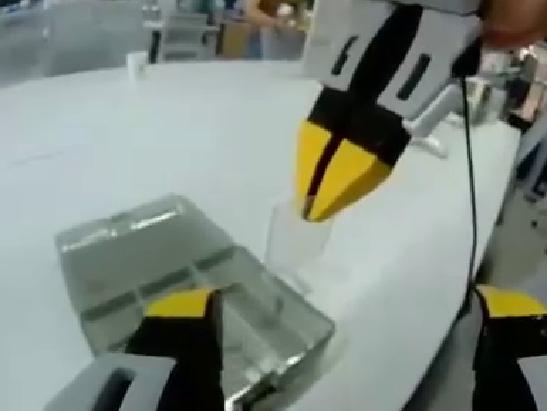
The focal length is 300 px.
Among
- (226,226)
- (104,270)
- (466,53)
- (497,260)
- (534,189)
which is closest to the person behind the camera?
(466,53)

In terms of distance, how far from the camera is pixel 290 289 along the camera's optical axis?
0.240 meters

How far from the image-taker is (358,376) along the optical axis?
0.220m

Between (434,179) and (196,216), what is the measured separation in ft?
1.510

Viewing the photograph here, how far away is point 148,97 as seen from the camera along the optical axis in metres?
0.690

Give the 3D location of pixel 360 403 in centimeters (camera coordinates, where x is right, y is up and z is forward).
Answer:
(5.8, -16.2, 19.8)

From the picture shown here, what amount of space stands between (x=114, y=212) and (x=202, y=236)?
133 mm

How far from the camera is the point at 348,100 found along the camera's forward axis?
14.0 cm

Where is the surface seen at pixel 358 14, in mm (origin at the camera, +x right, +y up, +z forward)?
(43, 105, 138)

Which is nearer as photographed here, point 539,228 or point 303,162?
point 303,162

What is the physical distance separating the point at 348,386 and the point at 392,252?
193 mm

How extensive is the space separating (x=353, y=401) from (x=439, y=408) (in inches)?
2.95

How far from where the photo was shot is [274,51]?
1407 mm

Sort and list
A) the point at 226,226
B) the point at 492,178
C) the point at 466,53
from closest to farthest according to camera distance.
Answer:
the point at 466,53, the point at 226,226, the point at 492,178

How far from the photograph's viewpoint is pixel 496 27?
11.6 centimetres

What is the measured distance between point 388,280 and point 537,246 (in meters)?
2.241

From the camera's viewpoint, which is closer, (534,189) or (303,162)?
(303,162)

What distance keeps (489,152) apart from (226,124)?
79.3 centimetres

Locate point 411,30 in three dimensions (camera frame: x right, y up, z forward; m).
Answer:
(0.069, 0.091, 0.126)

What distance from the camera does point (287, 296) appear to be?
240mm

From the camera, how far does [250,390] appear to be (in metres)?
0.166

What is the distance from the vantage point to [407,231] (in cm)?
39.4

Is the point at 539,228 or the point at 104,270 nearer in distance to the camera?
the point at 104,270
